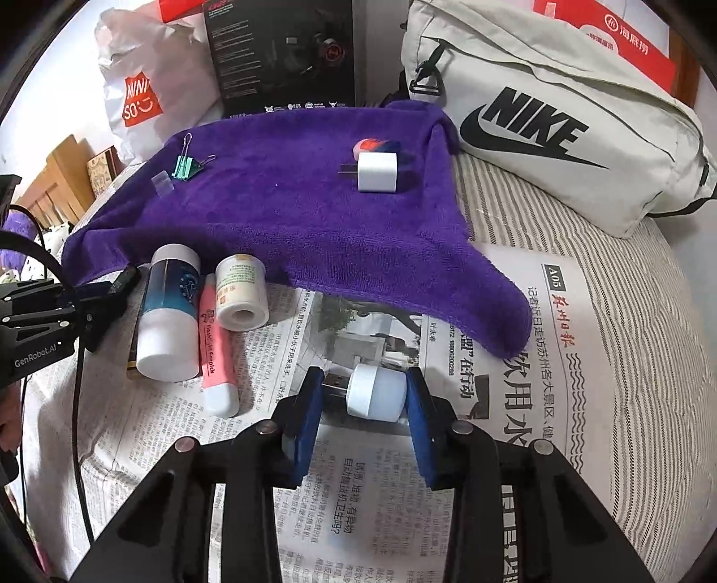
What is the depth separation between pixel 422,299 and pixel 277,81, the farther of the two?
137 millimetres

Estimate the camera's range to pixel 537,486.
48 millimetres

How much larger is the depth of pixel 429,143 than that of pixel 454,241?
86 millimetres

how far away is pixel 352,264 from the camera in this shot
133 millimetres

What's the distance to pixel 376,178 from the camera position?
183 millimetres

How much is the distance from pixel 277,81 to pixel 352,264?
339 millimetres

